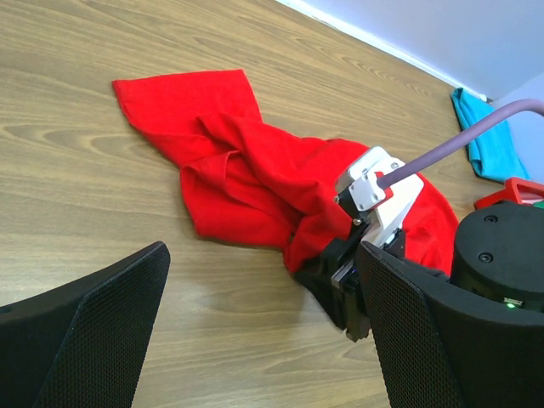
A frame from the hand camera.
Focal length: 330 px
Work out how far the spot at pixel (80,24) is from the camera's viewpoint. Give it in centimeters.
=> 33.8cm.
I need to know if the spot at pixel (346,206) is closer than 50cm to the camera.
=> Yes.
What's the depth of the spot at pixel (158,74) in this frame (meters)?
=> 0.365m.
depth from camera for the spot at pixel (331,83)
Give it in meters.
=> 0.518m.
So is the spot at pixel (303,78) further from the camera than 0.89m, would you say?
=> No.
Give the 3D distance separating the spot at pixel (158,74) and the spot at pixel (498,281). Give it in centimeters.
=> 36.3cm.
